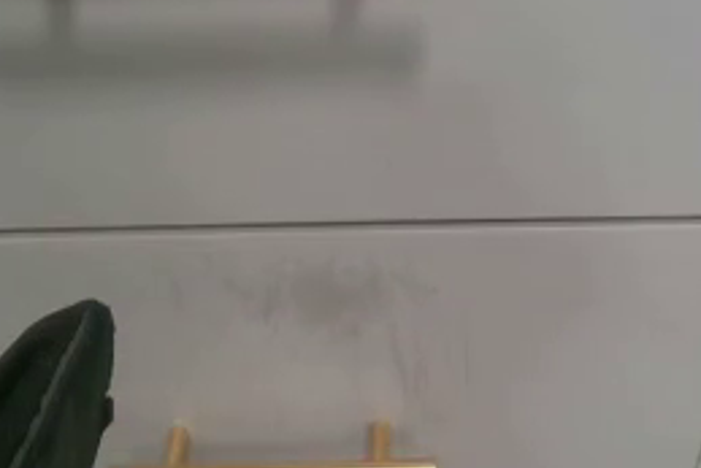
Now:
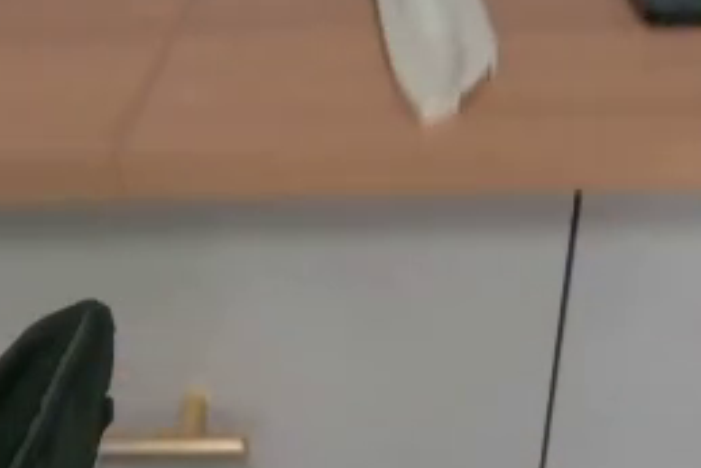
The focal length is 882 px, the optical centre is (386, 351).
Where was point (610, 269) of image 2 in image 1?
out of view
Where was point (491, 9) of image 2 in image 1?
out of view
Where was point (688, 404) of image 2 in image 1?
out of view
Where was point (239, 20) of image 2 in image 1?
out of view
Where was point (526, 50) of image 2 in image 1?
out of view
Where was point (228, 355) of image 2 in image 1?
out of view
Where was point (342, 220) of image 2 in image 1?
out of view
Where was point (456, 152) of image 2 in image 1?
out of view
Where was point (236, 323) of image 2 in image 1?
out of view
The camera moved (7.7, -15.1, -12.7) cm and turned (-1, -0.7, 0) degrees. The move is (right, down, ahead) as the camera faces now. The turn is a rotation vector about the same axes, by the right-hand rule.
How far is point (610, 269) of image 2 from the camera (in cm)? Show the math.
Match in image 1: out of view, so can't triangulate
Depth by eye ≈ 34.1 cm
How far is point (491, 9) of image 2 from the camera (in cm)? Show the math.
Match in image 1: out of view, so can't triangulate
Depth by eye ≈ 38.0 cm
